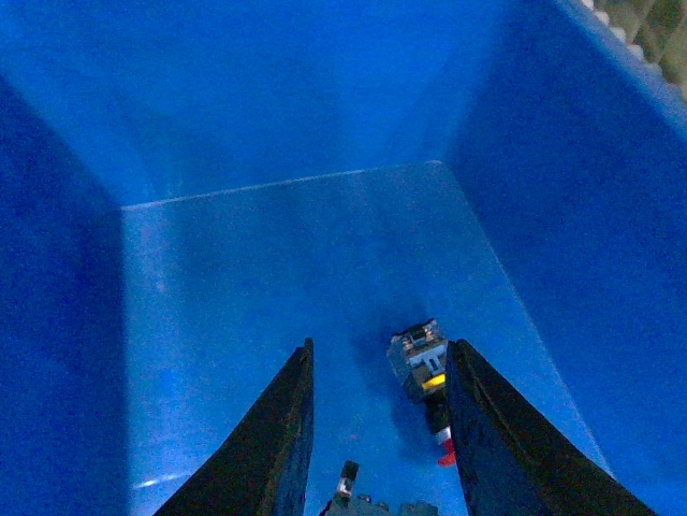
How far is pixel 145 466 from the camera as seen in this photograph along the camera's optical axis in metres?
0.24

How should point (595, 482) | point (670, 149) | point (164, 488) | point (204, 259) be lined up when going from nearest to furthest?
point (595, 482)
point (670, 149)
point (164, 488)
point (204, 259)

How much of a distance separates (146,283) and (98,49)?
14.7 cm

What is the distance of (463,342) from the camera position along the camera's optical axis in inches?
3.82

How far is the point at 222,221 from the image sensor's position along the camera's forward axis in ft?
1.06

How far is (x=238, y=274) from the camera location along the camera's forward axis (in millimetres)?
304

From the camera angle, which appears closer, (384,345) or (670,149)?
(670,149)

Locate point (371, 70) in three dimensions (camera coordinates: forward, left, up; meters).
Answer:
(0.277, -0.018, 0.125)

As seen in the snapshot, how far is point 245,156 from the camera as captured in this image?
1.027 ft

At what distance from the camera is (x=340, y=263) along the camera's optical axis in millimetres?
313

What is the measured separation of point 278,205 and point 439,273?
13.4cm

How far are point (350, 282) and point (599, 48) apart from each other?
196mm

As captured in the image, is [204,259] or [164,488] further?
[204,259]

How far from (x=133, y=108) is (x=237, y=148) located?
71 mm

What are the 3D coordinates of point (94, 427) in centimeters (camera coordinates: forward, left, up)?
(24.6, 14.4, -9.5)

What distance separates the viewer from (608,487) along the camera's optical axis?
0.06m

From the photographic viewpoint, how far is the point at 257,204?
33.3 cm

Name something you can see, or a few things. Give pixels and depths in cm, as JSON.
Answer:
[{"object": "red button", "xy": [426, 387], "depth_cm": 23.8}]
